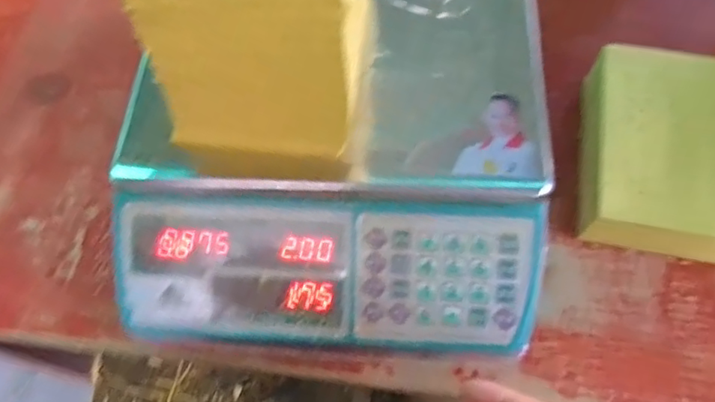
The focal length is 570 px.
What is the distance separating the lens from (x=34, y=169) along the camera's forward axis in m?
0.52

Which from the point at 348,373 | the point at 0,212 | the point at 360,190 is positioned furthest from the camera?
the point at 0,212

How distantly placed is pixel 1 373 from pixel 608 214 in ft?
4.15

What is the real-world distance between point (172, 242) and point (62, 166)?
0.591 ft

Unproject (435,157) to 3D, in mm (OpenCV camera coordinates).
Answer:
(53, -30, 387)

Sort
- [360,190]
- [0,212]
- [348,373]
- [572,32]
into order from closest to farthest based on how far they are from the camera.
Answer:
[360,190]
[348,373]
[0,212]
[572,32]

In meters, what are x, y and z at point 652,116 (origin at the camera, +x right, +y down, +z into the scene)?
(0.227, -0.065, 0.437)

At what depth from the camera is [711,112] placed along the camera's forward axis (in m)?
0.43

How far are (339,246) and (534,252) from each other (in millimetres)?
132

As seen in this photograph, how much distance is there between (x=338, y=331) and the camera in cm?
40.2

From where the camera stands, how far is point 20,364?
48.28 inches

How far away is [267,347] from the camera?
425 millimetres

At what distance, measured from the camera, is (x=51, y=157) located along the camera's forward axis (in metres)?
0.52

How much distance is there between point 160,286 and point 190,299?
0.078 feet

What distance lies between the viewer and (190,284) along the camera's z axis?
0.41 meters

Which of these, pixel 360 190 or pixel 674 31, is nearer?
pixel 360 190

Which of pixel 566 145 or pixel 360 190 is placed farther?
pixel 566 145

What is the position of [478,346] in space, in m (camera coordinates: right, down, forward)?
(0.084, 0.101, 0.404)

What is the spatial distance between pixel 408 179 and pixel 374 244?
0.167 feet

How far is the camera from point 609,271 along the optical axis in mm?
451

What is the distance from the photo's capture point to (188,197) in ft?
1.31

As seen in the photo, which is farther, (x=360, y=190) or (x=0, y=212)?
(x=0, y=212)

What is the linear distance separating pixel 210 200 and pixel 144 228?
0.176 ft
